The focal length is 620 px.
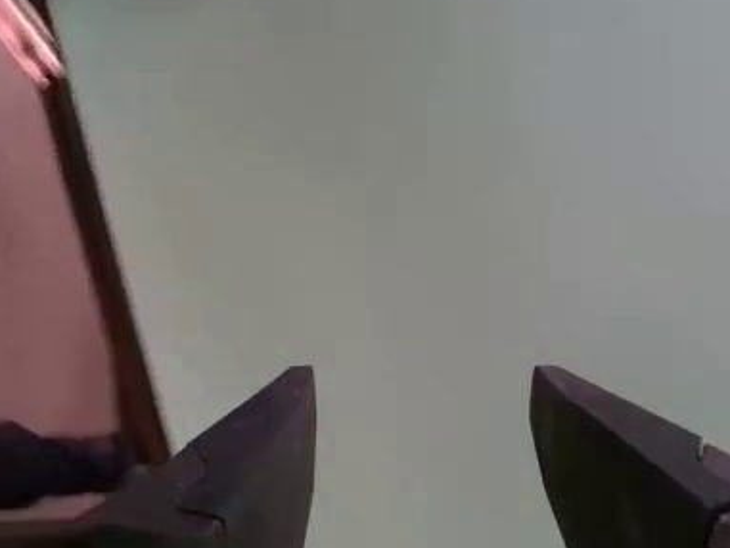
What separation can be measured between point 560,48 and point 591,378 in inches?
5.52

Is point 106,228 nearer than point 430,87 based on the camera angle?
No

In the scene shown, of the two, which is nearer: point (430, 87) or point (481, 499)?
point (481, 499)

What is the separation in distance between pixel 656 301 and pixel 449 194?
9.6 cm

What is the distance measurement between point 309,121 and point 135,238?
0.109 m

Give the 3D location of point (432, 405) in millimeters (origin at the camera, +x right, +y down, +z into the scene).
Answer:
(29, 56, 263)

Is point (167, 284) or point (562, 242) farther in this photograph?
point (167, 284)

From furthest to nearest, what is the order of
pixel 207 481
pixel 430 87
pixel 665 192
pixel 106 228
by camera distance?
pixel 106 228 → pixel 430 87 → pixel 665 192 → pixel 207 481

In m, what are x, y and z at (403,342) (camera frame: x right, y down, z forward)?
(0.017, 0.030, 0.271)

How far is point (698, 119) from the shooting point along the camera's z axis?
24.6 centimetres

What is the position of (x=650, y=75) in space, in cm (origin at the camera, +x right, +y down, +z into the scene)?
(11.8, -8.2, 25.4)

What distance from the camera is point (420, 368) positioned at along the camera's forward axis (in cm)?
26.7

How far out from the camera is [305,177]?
0.971 feet

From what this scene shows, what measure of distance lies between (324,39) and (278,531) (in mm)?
268

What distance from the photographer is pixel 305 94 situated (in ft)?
0.989

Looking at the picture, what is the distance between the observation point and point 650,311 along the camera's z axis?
242mm

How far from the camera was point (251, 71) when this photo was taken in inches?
12.30

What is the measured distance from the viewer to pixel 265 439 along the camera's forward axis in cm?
7.4

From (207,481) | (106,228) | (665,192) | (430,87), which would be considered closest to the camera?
(207,481)

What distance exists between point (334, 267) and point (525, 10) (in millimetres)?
141

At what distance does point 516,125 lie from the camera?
0.880ft

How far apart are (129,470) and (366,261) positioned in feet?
0.508

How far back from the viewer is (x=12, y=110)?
36.1cm
